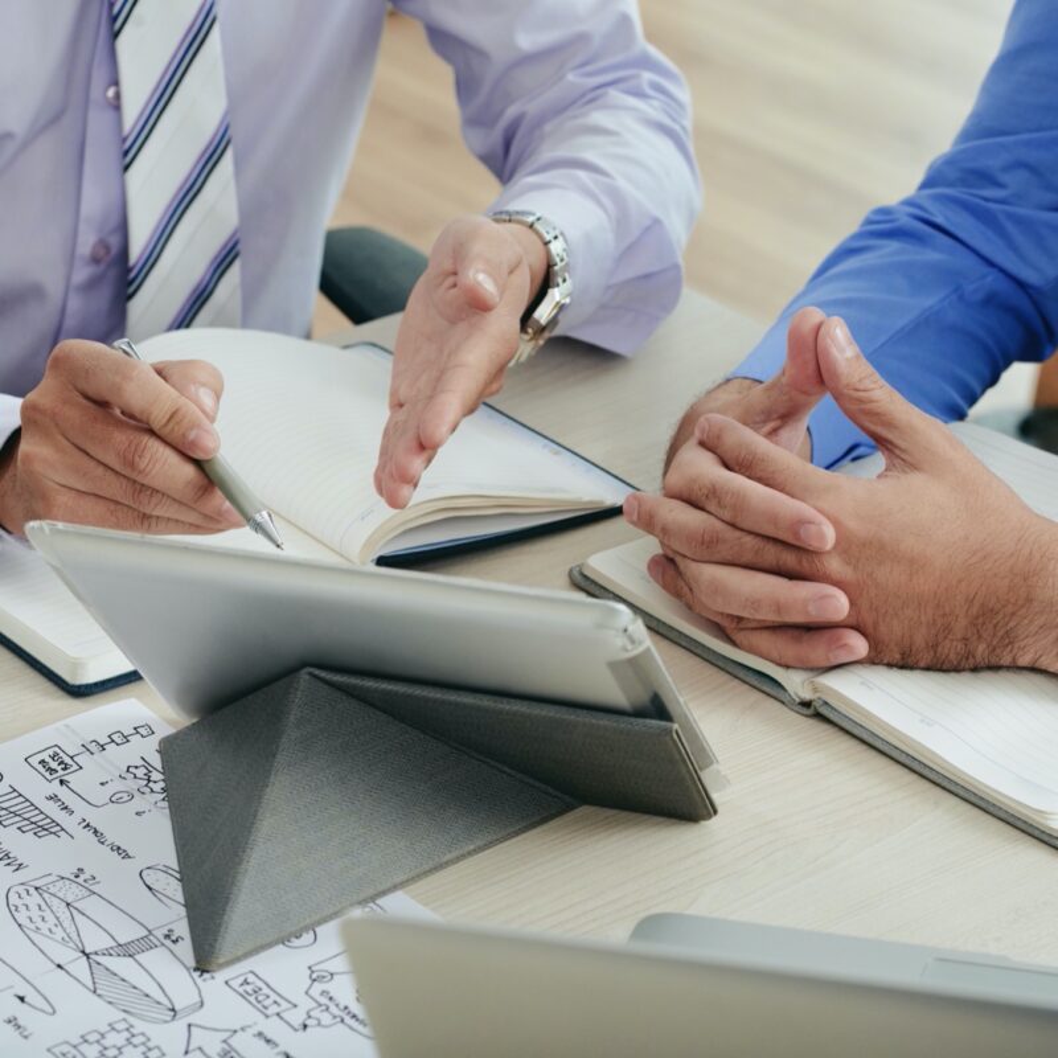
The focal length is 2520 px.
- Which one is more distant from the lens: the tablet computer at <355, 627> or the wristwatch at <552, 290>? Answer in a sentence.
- Depth comparison of the tablet computer at <355, 627> and the wristwatch at <552, 290>: the farther is the wristwatch.
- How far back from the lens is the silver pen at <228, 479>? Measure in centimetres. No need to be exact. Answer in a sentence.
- The depth of the silver pen at <228, 479> is 102 centimeters.
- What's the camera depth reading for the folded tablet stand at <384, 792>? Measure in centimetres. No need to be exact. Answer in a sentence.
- The picture puts the folded tablet stand at <384, 792> at a depth of 93 centimeters.
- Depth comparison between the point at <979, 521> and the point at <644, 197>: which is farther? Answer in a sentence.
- Looking at the point at <979, 521> and the point at <644, 197>, the one further back is the point at <644, 197>.
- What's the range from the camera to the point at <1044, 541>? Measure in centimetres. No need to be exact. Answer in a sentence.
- The point at <1044, 541> lies at roughly 107 centimeters from the camera.
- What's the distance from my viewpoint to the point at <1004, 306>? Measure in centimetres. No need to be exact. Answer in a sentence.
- The point at <1004, 306> has a depth from the camera of 130 centimeters.
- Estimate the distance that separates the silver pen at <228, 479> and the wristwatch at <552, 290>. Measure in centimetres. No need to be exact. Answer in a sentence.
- The segment joining the silver pen at <228, 479> and the wristwatch at <552, 290> has a length of 28 centimeters.
